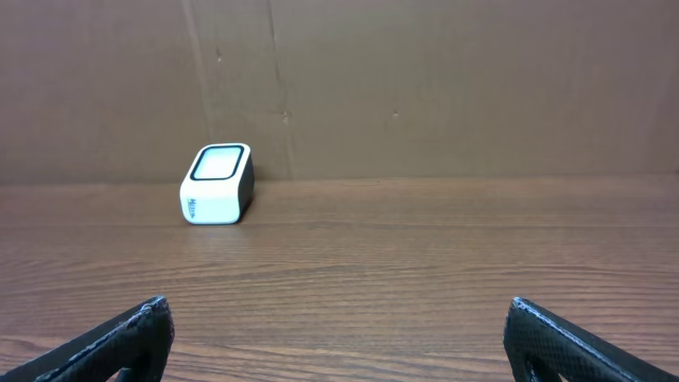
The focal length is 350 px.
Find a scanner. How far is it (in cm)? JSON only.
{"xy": [216, 183], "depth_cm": 50.3}
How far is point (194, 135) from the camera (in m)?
0.643
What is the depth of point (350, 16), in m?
0.527
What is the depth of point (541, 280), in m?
0.362
